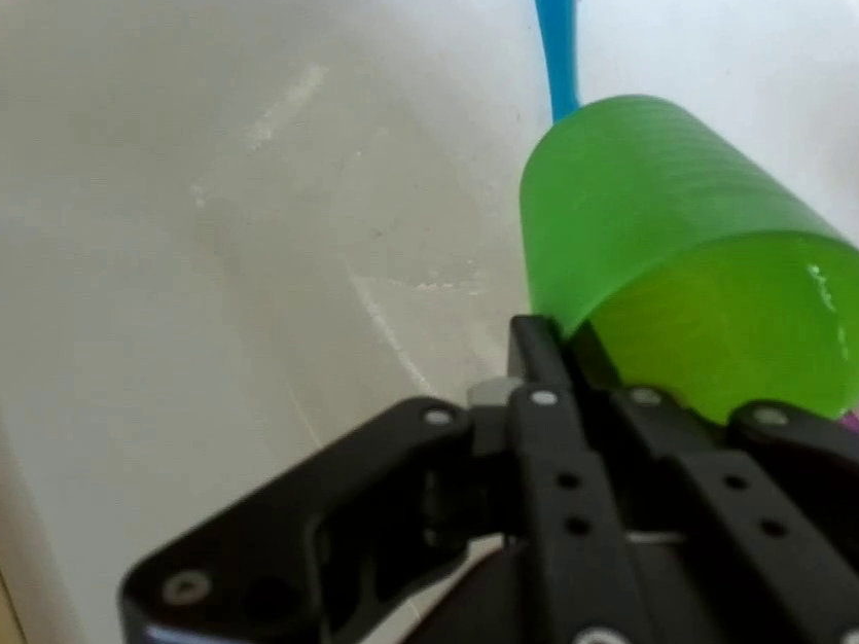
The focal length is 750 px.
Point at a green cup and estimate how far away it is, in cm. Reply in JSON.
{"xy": [735, 302], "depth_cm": 19.6}
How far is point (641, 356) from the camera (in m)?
0.207
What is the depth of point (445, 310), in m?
0.408
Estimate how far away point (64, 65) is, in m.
0.389
